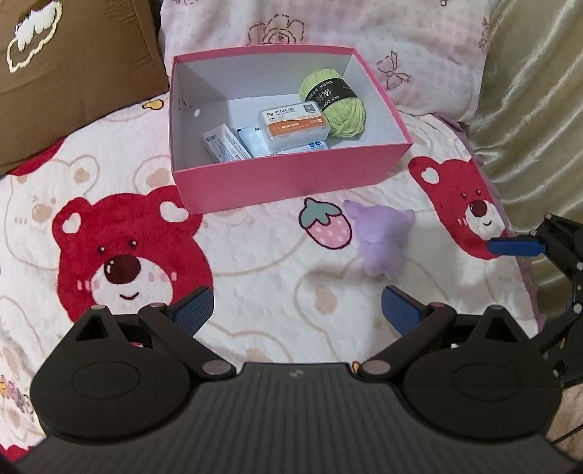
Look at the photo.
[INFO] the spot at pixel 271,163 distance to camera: 10.7 inches
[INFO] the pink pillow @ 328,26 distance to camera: 14.1 inches
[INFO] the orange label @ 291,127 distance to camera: 13.7 inches
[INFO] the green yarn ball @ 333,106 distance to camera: 14.4 inches
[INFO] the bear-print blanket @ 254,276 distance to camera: 12.7 inches
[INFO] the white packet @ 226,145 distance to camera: 13.9 inches
